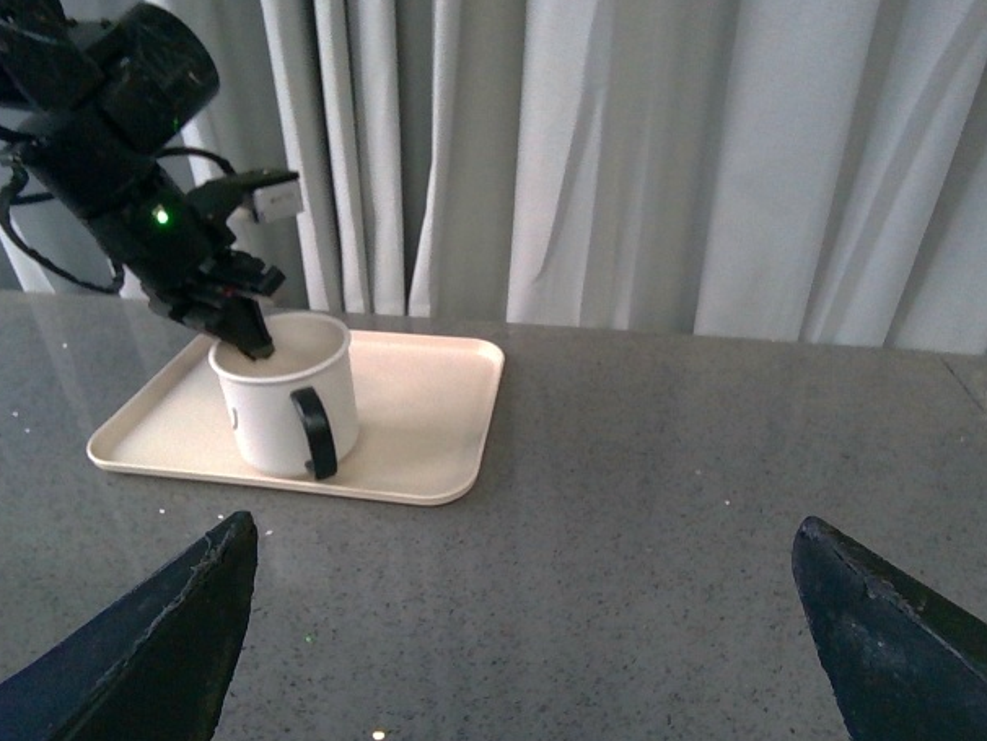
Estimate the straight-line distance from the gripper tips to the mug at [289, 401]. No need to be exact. 0.35 m
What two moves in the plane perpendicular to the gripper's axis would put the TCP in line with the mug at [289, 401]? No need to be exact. left: 0.13 m / down: 0.15 m
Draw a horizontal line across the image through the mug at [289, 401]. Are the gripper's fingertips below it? yes
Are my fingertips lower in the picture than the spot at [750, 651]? no
